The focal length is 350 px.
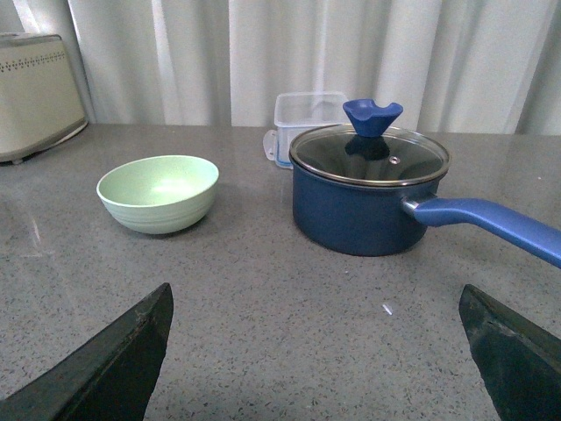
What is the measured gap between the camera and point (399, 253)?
14.34 inches

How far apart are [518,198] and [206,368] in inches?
18.32

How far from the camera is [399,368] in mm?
248

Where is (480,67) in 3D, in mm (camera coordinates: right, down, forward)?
(376, -278, 651)

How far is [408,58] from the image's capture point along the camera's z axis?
2.104 ft

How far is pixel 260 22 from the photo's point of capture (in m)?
0.641

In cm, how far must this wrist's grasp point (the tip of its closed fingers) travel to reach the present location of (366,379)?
17.7

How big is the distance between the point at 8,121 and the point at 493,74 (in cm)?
84.4

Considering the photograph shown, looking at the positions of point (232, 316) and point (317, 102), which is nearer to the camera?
point (232, 316)

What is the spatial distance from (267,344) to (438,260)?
0.651 feet

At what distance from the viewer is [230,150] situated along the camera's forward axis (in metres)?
0.623

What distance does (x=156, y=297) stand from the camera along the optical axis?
90 millimetres

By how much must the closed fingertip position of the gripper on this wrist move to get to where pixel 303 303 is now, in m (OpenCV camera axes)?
(0.012, 0.055, 0.202)

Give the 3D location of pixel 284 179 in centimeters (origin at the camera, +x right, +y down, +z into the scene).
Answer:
(0.5, -5.3, 52.0)

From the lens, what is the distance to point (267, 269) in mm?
342

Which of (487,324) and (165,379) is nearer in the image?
(487,324)

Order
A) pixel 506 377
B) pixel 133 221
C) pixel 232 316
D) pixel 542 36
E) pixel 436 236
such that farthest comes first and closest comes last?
pixel 542 36 > pixel 436 236 > pixel 133 221 > pixel 232 316 > pixel 506 377

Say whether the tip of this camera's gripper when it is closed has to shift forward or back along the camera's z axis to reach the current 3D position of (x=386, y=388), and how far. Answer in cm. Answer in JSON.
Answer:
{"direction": "forward", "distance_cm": 13.6}

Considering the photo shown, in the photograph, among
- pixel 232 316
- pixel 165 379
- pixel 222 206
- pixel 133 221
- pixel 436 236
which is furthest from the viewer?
pixel 222 206

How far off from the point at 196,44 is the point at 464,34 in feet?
1.650

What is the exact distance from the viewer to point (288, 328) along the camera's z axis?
0.280 m

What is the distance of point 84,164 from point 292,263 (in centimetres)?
42.4

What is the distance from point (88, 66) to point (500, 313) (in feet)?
2.681

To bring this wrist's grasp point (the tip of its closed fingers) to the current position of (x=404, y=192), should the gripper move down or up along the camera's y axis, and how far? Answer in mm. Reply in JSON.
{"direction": "up", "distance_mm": 42}

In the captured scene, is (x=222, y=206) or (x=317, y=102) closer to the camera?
(x=222, y=206)

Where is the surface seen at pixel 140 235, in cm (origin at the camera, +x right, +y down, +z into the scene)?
(-15.8, 2.3, 39.3)

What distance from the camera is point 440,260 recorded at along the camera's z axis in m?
0.355
